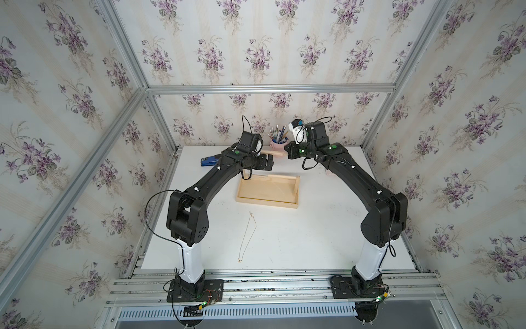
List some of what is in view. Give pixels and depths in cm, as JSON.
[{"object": "long gold necklace", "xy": [243, 241], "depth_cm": 86.7}, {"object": "pens in pink cup", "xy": [277, 136], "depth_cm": 113.8}]
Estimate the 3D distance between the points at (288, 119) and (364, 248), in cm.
75.2
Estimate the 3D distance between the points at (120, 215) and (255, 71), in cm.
84.7
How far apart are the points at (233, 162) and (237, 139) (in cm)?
63.0
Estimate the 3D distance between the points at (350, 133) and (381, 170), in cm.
27.6
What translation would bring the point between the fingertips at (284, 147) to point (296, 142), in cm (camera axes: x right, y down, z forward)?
3.3, -1.2, -10.9
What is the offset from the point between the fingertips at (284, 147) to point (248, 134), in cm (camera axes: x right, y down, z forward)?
-14.0, -3.2, -16.6
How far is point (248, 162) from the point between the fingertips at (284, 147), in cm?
25.0
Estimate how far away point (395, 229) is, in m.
0.508
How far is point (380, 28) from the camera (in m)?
0.814
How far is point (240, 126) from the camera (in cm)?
115.5
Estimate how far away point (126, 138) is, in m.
0.853
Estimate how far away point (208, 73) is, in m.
0.930
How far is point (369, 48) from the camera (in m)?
0.866
